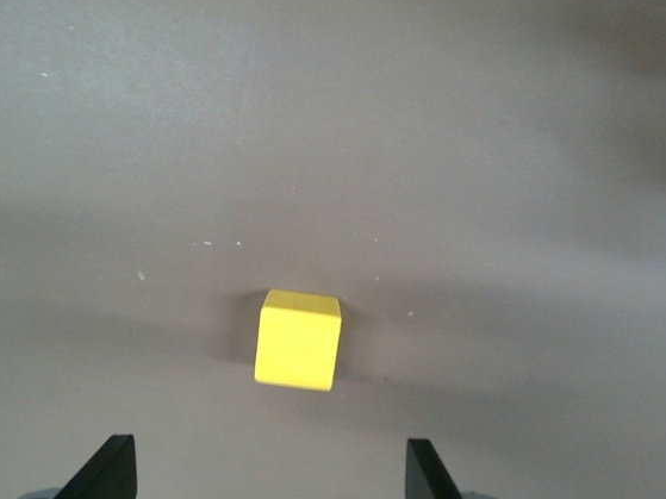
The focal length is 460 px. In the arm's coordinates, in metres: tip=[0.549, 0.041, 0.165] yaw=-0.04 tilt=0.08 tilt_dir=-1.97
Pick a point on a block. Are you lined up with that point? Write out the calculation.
Block: pixel (299, 340)
Spot straight below the gripper: (291, 339)
Offset right in the image ≈ 0.004 m
Offset up in the image ≈ -0.001 m
Image right, in the arm's axes = (cos(yaw), sin(yaw)) = (cos(-0.04), sin(-0.04)) = (0.999, -0.040)
Image up, in the arm's axes = (-sin(yaw), cos(yaw)) = (0.040, 0.999)
Move = offset right × image right + offset up × image up = 0.004 × (0.999, -0.040) + (-0.001) × (0.040, 0.999) = (0.004, -0.001) m
Goal = tip + move = (0.549, 0.041) + (0.004, -0.001) = (0.553, 0.040) m
Length of the move = √(0.004² + (-0.001)²) = 0.004 m
Lined up (within 0.02 m)? 0.004 < 0.02, so yes
